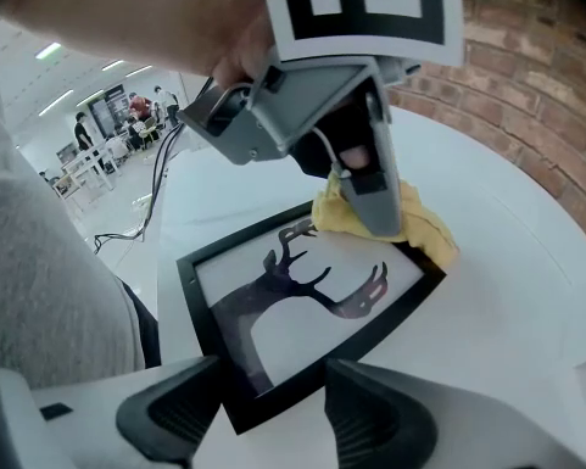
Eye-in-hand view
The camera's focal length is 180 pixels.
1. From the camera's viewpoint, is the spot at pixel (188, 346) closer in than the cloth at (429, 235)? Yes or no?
yes
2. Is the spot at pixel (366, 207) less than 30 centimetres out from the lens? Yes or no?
yes
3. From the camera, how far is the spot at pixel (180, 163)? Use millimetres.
384 millimetres
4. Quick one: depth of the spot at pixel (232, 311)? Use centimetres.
12.9 centimetres
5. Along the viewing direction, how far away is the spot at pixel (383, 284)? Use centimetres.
14.4 centimetres
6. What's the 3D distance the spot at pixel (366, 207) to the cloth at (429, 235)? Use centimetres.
7.3 centimetres
